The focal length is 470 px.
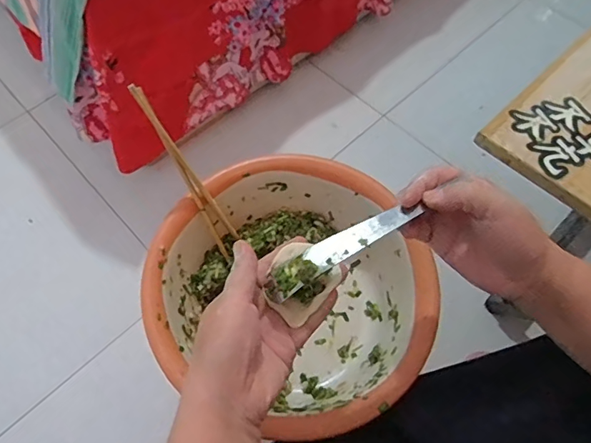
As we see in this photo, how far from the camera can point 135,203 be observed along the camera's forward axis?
97.8 cm

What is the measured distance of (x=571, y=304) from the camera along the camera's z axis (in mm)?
343

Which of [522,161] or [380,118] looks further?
[380,118]

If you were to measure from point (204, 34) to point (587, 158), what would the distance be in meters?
0.654

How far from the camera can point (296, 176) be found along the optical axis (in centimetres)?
55.3

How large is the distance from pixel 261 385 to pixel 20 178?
0.902m

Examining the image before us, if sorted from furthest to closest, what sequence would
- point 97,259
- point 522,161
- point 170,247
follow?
point 97,259, point 170,247, point 522,161

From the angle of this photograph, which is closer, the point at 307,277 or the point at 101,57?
the point at 307,277

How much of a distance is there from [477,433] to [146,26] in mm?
705

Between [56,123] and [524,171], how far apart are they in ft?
3.316

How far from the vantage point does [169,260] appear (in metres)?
0.503

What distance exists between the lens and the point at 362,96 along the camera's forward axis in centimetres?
122.5

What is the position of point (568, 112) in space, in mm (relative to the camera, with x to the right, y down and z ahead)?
(243, -98, 432)

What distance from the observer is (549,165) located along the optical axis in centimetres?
40.3

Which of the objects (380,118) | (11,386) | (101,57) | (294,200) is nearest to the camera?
(294,200)

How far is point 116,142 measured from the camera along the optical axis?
81.1 centimetres

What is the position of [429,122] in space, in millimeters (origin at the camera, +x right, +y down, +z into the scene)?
(324, -242, 1157)

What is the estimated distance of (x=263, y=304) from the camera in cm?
35.7

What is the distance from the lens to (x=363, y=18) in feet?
3.793

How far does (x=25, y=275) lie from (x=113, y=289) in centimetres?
18.5

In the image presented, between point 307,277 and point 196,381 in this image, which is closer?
point 196,381

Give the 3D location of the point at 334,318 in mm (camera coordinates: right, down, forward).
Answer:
(45, 114, 573)

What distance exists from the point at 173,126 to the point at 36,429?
579mm
